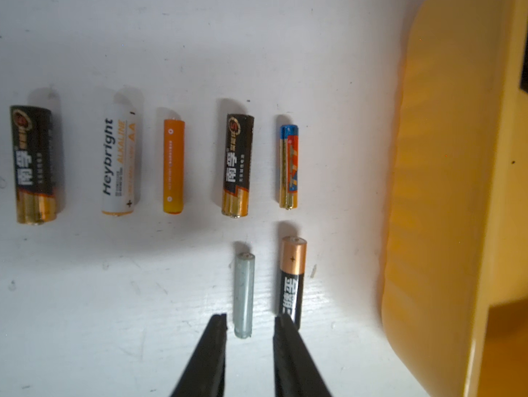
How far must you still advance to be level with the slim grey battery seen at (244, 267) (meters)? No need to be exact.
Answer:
I'd say 0.04 m.
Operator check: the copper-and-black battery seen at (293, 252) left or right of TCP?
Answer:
Confirmed: right.
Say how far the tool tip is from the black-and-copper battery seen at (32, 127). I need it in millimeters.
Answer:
Looks like 121 mm.
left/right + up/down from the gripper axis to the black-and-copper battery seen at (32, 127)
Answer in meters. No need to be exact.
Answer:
The gripper should go 0.09 m left and 0.06 m up.
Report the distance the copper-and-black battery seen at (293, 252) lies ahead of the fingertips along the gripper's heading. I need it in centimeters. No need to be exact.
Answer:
Roughly 4 cm ahead of the tips.
